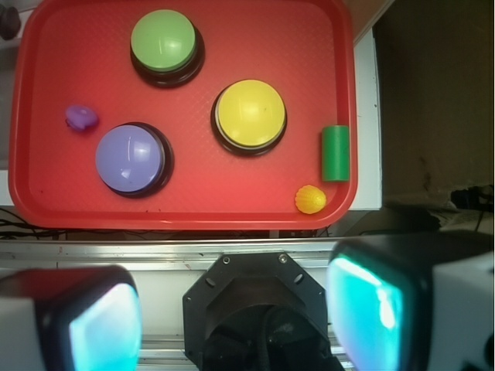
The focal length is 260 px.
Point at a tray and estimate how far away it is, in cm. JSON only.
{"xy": [194, 205], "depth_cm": 30.3}
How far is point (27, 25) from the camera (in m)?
0.29
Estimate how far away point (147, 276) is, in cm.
29.5
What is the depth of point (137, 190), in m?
0.28
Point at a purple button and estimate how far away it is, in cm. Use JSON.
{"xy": [131, 159], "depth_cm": 27.0}
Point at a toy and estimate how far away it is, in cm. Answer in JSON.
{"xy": [80, 117], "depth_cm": 27.9}
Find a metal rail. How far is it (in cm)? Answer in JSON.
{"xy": [179, 251], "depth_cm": 29.5}
